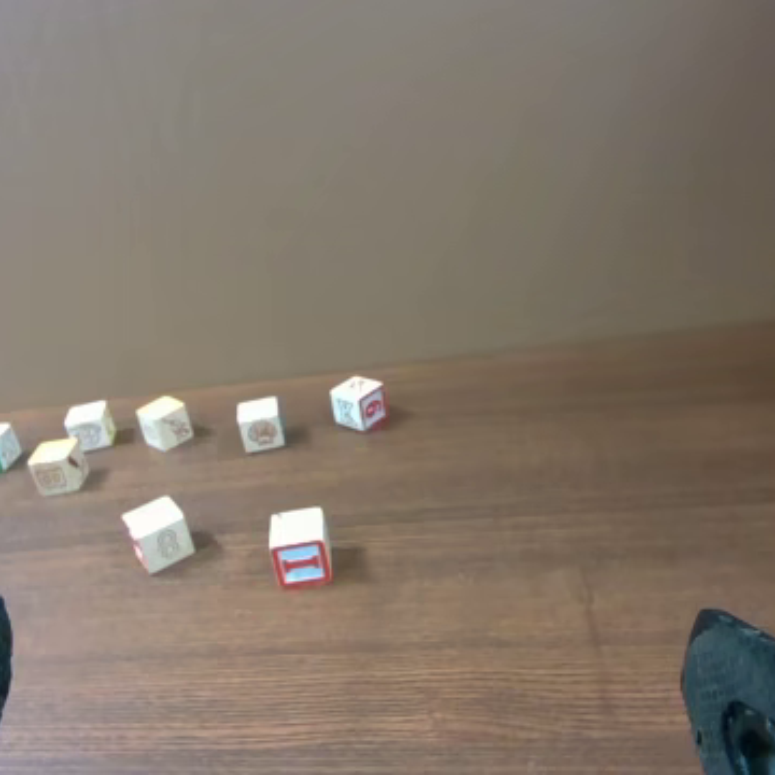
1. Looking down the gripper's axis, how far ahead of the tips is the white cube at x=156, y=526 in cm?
26.5 cm.
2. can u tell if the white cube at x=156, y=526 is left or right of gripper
Left.
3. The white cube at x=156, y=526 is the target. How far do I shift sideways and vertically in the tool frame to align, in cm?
Left 11.4 cm, down 17.4 cm.
